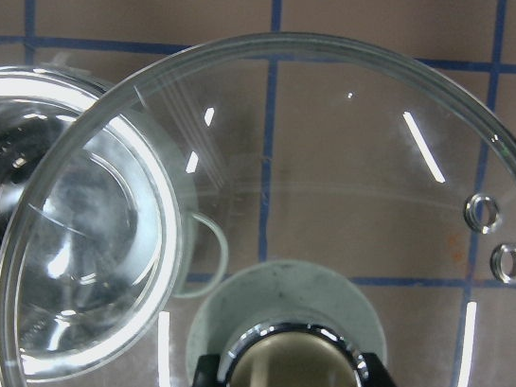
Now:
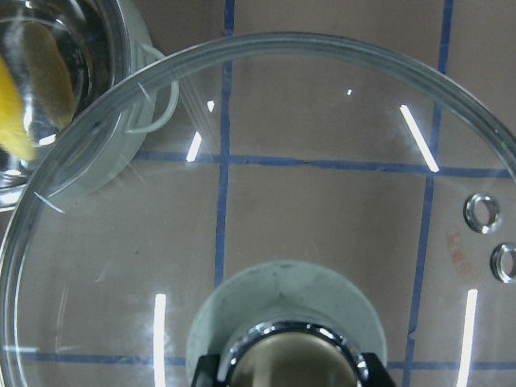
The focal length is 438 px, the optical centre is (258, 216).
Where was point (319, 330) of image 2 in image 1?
moved
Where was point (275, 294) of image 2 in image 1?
moved
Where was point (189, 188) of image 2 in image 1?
hidden
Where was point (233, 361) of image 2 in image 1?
moved
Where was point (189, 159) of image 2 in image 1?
hidden
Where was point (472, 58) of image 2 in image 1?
out of view
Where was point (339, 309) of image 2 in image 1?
moved
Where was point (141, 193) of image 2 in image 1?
hidden
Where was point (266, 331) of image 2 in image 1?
moved
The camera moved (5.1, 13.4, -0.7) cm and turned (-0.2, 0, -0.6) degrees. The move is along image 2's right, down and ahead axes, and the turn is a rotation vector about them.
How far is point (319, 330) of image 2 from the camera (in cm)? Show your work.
In image 1: it moved, so can't triangulate
Estimated depth: about 13.0 cm
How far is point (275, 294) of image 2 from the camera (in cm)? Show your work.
In image 1: it moved, so can't triangulate
Estimated depth: about 14.9 cm
